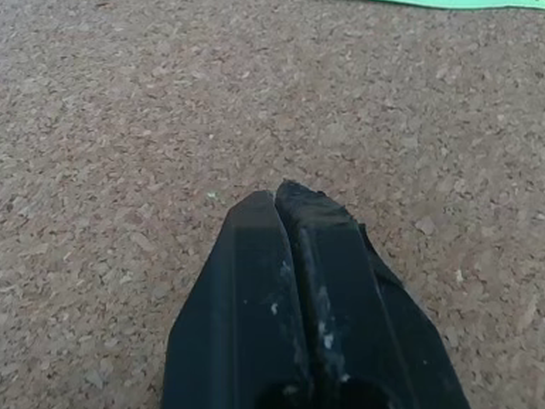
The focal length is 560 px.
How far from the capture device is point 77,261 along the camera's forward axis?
0.340 ft

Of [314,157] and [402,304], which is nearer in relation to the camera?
[402,304]

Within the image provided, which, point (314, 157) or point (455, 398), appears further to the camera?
point (314, 157)

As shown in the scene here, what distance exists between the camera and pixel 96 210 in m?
0.111

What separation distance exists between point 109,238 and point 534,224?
8.2cm

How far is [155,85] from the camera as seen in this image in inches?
5.21

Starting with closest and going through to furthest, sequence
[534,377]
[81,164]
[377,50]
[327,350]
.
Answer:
[327,350] < [534,377] < [81,164] < [377,50]

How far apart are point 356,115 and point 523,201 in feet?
0.128

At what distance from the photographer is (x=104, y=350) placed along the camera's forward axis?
0.094 meters

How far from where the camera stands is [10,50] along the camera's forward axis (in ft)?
0.458

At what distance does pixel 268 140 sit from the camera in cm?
12.2

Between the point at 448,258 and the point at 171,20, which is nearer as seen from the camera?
the point at 448,258

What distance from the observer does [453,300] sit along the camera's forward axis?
0.101m

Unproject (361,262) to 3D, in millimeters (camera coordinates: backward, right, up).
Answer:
(-75, 12, -8)

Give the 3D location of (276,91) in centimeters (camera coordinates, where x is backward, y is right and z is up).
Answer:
(-13.2, 0.1, 2.7)

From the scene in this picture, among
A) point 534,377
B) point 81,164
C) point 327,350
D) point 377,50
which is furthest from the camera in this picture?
point 377,50

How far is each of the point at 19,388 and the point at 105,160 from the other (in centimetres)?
4.9

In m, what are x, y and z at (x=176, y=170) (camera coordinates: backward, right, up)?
(-0.117, -0.021, 0.007)

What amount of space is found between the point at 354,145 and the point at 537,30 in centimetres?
6.7

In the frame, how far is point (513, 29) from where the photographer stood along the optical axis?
148 mm

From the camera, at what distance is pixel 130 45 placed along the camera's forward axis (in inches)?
5.55

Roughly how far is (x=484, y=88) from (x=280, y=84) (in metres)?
0.048

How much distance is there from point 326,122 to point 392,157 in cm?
1.7
